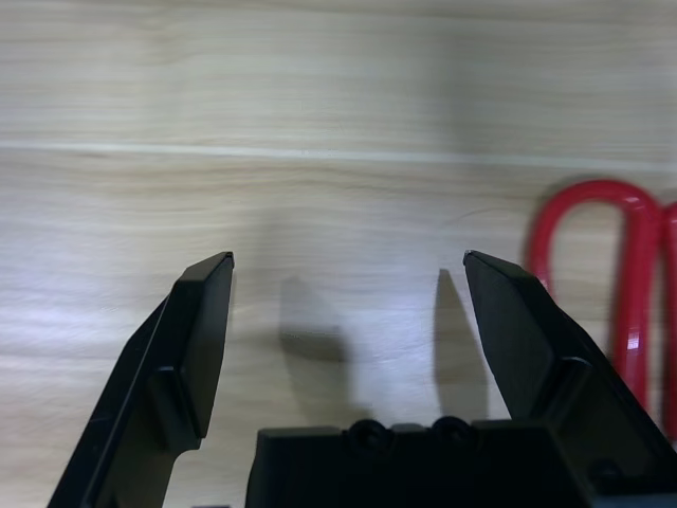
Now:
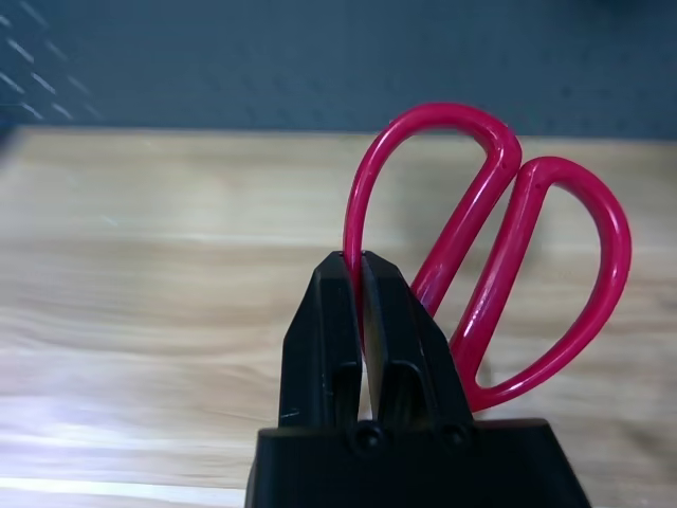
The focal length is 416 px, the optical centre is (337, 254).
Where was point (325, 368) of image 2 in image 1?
on the gripper
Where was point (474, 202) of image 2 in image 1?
moved
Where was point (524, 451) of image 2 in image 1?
on the gripper
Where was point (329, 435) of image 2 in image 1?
on the gripper
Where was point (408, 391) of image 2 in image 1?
on the gripper
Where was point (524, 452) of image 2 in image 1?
on the gripper
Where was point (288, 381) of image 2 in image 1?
on the gripper
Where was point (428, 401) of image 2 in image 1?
on the gripper
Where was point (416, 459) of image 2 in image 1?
on the gripper
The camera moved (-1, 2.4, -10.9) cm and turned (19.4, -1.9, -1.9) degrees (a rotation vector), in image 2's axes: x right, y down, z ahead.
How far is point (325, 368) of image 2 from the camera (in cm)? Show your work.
In image 1: it moves with the camera, so can't triangulate
Estimated depth ≈ 8.2 cm
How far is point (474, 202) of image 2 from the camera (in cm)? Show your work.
In image 1: it moved, so can't triangulate
Estimated depth ≈ 11.9 cm
